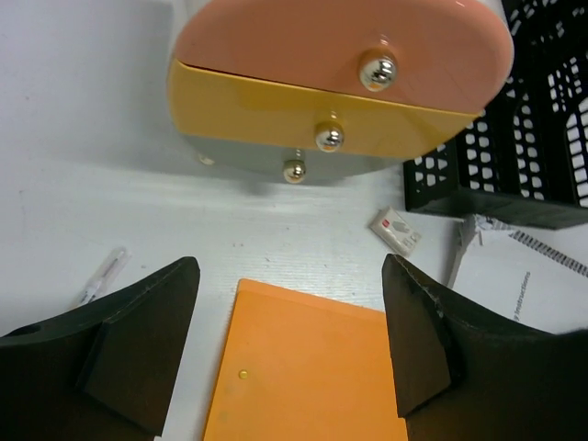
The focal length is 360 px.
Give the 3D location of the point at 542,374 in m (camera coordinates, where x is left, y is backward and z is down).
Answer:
(-0.032, -0.046, 0.019)

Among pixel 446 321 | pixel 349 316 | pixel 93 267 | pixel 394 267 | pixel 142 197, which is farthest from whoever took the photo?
pixel 349 316

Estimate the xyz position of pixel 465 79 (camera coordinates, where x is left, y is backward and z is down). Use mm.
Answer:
(-108, -228, -94)

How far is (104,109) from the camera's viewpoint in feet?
1.159

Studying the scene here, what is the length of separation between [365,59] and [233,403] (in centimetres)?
30.1

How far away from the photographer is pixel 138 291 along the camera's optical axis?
0.099 m

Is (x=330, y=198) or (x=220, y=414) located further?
(x=330, y=198)

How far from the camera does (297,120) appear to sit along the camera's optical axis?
0.258m

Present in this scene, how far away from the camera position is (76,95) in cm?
34.8

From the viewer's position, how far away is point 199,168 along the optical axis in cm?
37.0

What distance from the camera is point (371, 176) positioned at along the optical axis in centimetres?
43.2

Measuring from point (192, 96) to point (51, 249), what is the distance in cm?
20.0

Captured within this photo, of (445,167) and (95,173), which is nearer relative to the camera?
(95,173)

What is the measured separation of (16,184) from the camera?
0.314 m

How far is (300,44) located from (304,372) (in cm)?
29.1

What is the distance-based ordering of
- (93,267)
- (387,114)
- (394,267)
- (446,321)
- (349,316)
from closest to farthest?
(446,321), (394,267), (387,114), (93,267), (349,316)

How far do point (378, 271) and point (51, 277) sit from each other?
318 mm

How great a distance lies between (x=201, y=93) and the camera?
224mm

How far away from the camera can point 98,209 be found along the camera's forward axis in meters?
0.331

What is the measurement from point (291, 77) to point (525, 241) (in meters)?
0.427

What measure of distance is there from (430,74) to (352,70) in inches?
2.02

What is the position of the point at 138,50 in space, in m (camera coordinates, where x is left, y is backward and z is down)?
(0.168, -0.378, -0.185)
